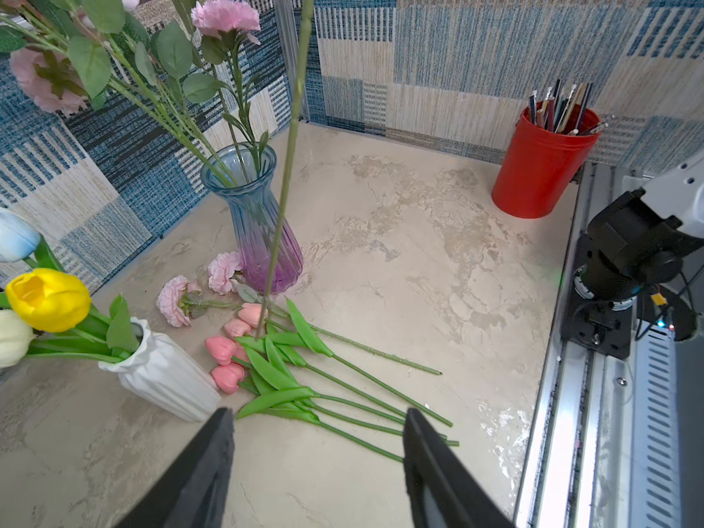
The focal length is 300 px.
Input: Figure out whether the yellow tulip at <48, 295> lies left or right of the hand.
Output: The yellow tulip at <48, 295>? left.
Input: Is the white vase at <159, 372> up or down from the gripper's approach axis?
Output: You'd move down.
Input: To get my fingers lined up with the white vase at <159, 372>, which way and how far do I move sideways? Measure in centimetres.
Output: 16.3 cm left, roughly.
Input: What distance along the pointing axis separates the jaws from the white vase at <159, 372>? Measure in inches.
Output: 6.2 in more.
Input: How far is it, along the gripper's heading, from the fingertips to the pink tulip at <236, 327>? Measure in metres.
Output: Something like 0.299 m.
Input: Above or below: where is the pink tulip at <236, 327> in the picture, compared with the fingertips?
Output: The pink tulip at <236, 327> appears above the fingertips in the picture.
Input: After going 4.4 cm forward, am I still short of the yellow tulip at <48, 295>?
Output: yes
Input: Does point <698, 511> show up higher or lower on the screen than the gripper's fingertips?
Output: In the picture, point <698, 511> appears lower than the gripper's fingertips.
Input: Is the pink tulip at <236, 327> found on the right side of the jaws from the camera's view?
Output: no
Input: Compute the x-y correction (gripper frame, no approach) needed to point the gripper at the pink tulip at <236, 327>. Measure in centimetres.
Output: You'd move 13.0 cm left and 21.0 cm down.
